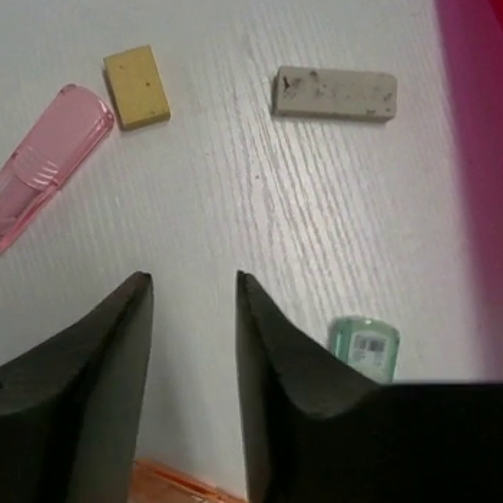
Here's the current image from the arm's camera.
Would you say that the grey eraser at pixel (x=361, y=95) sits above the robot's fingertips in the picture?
yes
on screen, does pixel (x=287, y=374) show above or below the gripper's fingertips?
below
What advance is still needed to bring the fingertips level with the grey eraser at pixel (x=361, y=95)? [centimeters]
approximately 12.4 centimeters
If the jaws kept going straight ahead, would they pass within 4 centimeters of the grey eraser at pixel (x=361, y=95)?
no
